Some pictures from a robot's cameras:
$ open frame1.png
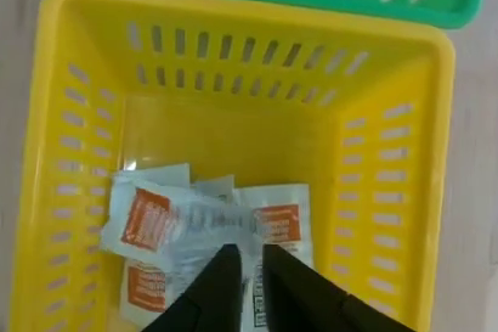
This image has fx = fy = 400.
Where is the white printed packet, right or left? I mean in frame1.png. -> left
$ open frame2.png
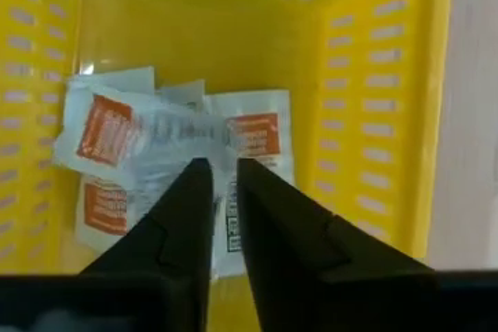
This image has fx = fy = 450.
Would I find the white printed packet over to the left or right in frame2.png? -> left
